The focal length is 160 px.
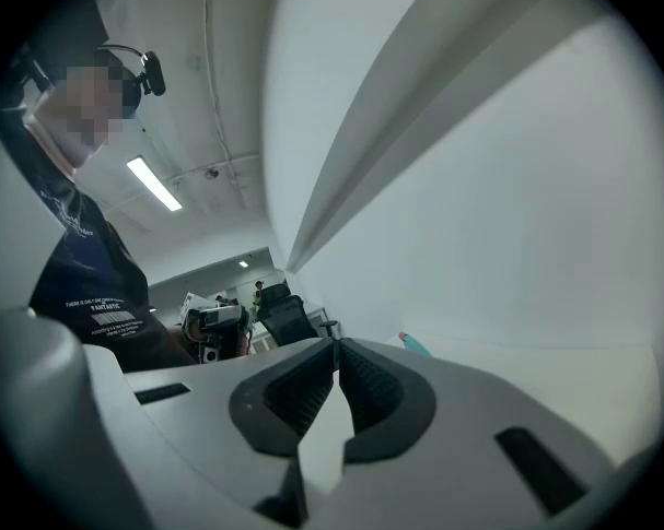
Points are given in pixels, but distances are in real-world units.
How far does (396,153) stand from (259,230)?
357.8cm

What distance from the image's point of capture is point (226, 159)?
1833mm

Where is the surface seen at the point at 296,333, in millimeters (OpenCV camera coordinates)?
(-363, 718, 1630)

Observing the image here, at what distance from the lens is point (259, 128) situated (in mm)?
1547

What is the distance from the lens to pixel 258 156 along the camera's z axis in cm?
207.8

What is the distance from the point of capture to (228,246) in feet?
10.58

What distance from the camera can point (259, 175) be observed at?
2.58 metres

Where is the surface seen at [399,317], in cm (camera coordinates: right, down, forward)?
(31.1, 24.4, 71.0)

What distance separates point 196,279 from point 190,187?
4411 millimetres

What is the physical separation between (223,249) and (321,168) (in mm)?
3492

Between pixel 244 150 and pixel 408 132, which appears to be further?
pixel 244 150

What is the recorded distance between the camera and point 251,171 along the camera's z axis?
237.2 centimetres

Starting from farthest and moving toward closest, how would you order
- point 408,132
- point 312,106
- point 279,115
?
point 279,115
point 312,106
point 408,132

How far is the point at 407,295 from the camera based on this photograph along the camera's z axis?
0.62 meters

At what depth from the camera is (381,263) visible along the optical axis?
0.72 m

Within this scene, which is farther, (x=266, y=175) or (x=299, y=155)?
(x=266, y=175)

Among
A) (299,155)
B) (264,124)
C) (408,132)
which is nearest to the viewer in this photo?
(408,132)

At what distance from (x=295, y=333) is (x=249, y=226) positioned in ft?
9.22

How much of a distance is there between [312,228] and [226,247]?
286.2 centimetres

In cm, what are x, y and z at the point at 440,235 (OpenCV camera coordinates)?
(30.9, -8.3, 41.5)

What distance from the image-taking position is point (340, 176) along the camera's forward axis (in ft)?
2.18

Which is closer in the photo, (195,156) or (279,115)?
(279,115)

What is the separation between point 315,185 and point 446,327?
2.457ft
